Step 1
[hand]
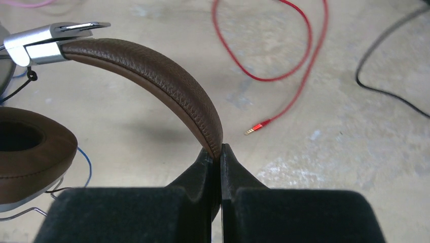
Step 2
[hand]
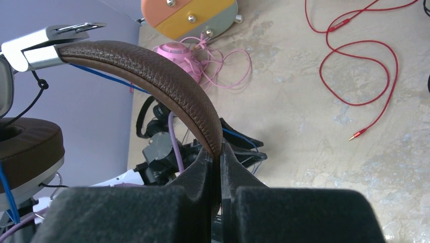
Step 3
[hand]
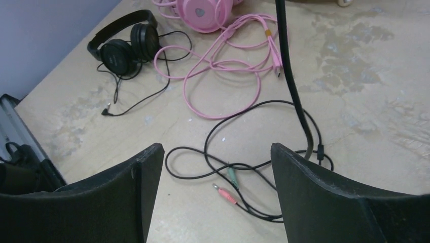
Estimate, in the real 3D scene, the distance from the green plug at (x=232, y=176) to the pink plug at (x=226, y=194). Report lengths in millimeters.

28 millimeters

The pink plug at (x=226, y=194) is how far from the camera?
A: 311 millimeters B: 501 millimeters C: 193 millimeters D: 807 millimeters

A

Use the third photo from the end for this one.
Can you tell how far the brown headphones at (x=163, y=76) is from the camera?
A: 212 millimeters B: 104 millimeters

B

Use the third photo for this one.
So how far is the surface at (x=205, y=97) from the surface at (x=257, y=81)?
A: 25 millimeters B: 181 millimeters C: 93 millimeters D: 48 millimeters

C

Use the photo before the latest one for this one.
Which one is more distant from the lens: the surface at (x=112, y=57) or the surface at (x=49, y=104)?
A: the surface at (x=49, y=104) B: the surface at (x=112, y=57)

A

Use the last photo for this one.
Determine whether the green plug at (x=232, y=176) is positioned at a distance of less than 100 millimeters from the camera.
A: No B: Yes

A

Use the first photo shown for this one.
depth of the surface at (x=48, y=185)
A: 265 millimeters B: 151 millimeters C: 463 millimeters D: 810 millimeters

B

